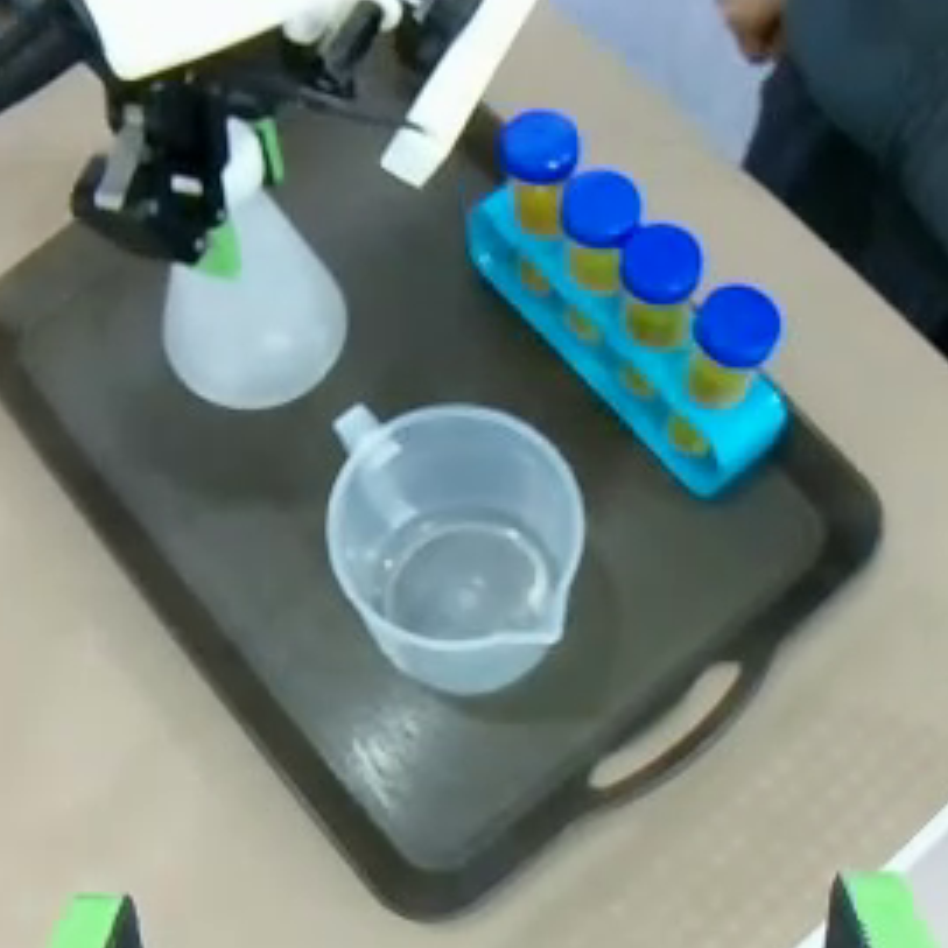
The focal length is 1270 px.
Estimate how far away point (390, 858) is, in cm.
53.8
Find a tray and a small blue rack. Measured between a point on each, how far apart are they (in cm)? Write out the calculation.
Tray: pixel (439, 792), depth ≈ 55.3 cm
Small blue rack: pixel (641, 379), depth ≈ 56.6 cm
Difference in the image plane ≈ 20.5 cm
Depth difference = 56.6 - 55.3 = 1.3 cm
Straight-line distance = √(difference in the image plane² + depth difference²) = √(20.5² + 1.3²) = 20.5 cm
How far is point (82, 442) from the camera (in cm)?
61.2
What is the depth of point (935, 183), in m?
0.619
